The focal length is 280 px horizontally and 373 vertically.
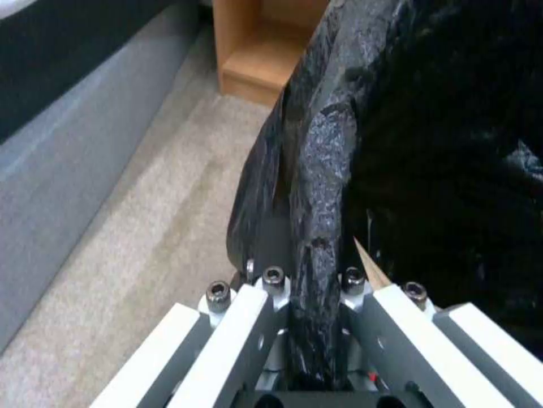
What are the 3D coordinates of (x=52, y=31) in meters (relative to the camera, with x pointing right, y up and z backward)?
(-0.339, 0.201, -0.422)

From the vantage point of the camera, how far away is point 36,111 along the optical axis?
435 mm

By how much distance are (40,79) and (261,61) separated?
523mm

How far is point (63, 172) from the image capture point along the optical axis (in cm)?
48.1

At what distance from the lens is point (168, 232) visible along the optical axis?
0.567 metres

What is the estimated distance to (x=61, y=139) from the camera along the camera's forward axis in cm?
46.5

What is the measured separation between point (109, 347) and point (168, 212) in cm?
22.2

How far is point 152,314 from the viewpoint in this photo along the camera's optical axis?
47.9 centimetres

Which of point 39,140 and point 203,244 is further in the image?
point 203,244

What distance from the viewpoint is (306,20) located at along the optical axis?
91.2 cm

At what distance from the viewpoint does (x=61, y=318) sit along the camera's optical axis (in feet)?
1.538

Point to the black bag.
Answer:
[430,141]

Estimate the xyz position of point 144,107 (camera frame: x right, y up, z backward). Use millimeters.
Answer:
(-320, 184, -689)

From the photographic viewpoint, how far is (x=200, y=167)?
2.181 ft

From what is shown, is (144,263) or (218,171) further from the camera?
(218,171)

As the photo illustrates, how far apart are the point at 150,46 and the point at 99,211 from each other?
320mm

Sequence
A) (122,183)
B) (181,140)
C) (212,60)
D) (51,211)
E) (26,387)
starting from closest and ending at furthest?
(26,387), (51,211), (122,183), (181,140), (212,60)

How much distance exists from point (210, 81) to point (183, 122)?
0.166 metres
